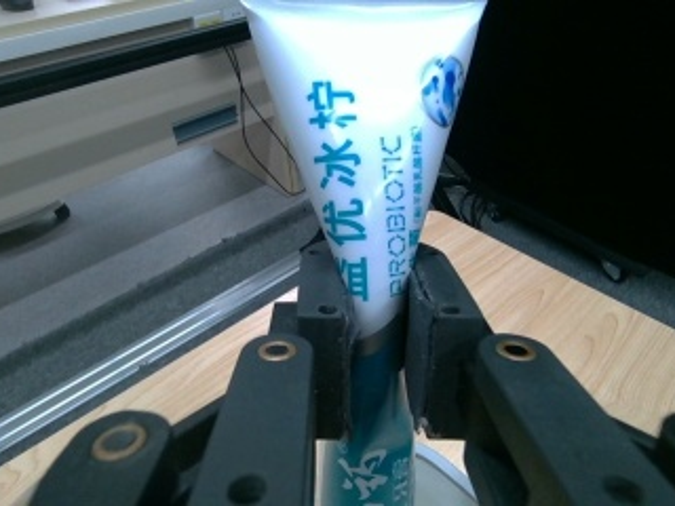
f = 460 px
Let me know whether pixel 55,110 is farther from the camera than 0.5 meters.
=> yes
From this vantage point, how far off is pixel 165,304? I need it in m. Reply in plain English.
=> About 1.30 meters from the camera.
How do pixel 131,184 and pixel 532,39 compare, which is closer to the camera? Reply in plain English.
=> Closer: pixel 532,39
